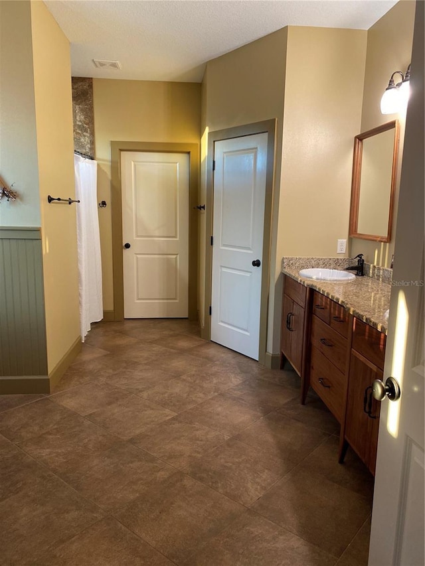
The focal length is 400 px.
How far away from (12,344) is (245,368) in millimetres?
1789

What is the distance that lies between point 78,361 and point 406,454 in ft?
9.81

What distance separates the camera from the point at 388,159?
8.80 feet

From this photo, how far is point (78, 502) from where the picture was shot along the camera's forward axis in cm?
179

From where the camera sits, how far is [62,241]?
3.17 metres

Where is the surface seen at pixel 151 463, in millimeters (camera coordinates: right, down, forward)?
(-320, 942, 2086)

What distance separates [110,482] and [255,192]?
238cm

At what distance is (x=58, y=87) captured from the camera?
3.05 metres

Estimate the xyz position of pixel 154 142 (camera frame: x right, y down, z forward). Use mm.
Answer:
(-653, -1581, 4492)

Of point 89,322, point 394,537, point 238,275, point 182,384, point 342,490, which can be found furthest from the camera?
point 89,322

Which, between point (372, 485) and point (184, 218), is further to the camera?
point (184, 218)

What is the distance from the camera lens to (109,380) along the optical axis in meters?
3.10

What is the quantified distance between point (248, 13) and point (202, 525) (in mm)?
3123

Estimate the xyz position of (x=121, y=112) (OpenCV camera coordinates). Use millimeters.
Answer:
(-1004, -1877, 4398)

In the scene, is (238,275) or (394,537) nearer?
(394,537)

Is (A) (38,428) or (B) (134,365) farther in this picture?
(B) (134,365)

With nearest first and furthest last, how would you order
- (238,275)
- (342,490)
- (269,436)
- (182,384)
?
(342,490), (269,436), (182,384), (238,275)

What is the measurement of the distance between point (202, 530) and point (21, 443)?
119cm

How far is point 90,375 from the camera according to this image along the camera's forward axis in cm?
319

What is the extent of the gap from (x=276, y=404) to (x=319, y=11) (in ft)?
8.91

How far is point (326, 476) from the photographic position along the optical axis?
200cm

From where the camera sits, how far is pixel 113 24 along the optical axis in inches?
119

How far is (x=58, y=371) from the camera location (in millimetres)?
3025
